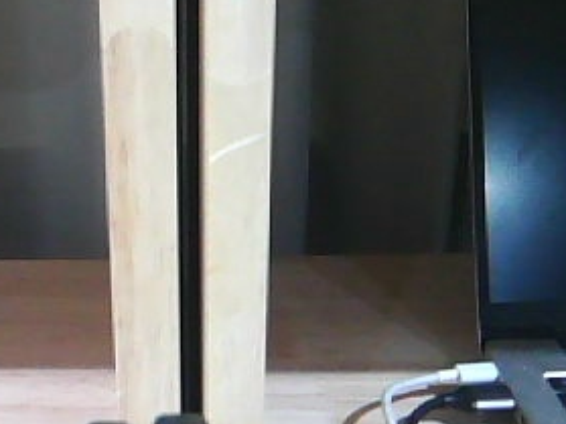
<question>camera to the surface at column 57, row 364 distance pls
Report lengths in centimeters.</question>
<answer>That's 48 centimeters.</answer>
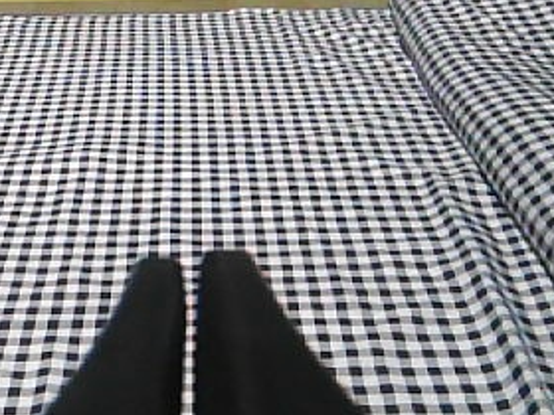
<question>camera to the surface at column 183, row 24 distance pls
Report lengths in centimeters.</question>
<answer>That's 143 centimeters.</answer>
